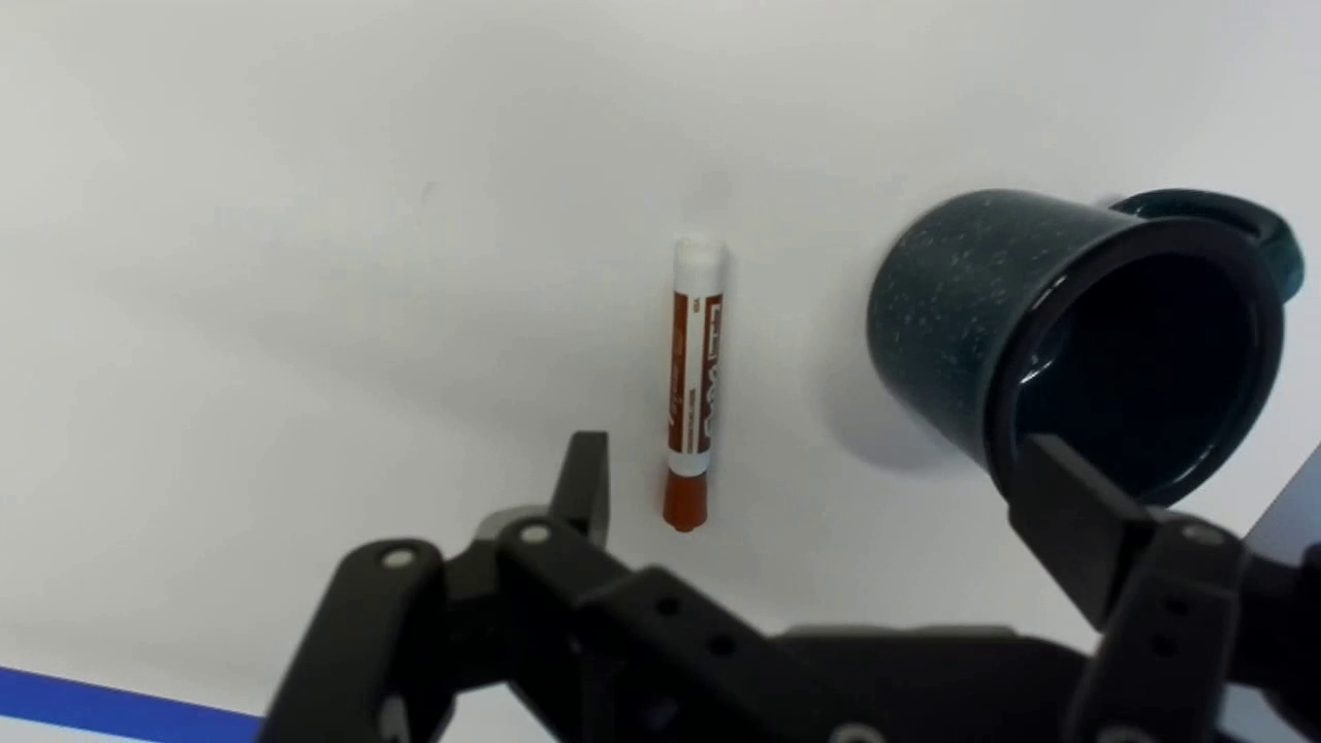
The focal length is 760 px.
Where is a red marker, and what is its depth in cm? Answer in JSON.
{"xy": [699, 254], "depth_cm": 27.2}
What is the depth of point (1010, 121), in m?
0.282
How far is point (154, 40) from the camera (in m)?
0.220
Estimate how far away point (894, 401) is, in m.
0.320
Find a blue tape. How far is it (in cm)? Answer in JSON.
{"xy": [53, 700], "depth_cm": 29.6}
